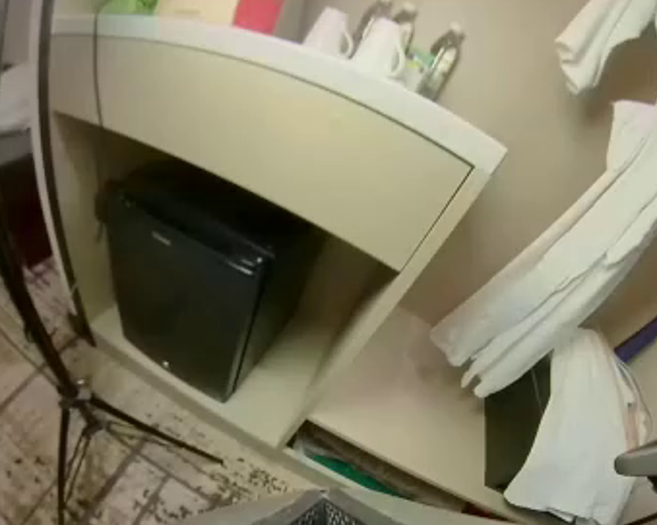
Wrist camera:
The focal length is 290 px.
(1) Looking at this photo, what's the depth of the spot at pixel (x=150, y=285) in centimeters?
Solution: 60.8cm
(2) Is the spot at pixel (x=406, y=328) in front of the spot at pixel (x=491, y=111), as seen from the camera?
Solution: no
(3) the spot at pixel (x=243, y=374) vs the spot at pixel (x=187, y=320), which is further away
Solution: the spot at pixel (x=243, y=374)
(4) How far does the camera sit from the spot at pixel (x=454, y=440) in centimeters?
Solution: 64.6cm
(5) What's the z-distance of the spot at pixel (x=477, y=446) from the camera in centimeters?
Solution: 65.6cm
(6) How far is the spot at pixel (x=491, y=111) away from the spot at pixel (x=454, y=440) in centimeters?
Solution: 86.8cm
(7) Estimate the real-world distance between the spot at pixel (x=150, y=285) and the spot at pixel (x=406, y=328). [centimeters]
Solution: 74.8cm
